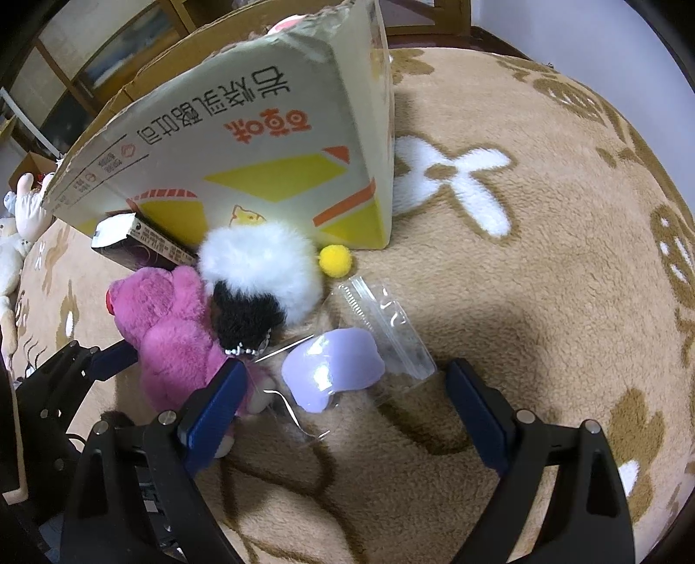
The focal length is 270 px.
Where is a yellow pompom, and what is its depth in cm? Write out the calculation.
Position in the image: (334, 259)
Edges: (335, 244), (335, 277)
Span in the image = 277 - 244 = 33 px
Real span: about 1.5 cm
Distance from the camera = focal length * real span / span in the image = 270 * 1.5 / 33 = 12.3 cm
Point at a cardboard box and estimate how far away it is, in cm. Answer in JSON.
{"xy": [278, 126], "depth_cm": 6.3}
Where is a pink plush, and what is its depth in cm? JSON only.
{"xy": [160, 310], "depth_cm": 11.4}
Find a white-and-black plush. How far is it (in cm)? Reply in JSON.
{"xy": [261, 275], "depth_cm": 10.6}
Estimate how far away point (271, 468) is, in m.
0.107
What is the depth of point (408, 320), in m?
0.118
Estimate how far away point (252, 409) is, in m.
0.110
